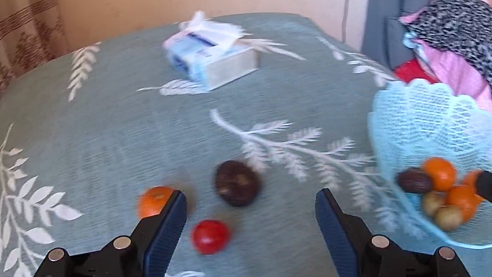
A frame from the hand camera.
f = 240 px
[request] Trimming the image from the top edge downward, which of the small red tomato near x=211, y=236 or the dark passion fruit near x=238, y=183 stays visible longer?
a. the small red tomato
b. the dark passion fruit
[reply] a. the small red tomato
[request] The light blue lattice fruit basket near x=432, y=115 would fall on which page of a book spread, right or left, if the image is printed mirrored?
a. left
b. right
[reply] a. left
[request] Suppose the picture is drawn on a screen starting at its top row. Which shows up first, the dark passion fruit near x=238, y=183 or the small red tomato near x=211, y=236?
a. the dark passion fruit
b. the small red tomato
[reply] a. the dark passion fruit
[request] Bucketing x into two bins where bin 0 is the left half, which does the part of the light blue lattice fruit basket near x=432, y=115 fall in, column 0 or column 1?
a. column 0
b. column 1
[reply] b. column 1
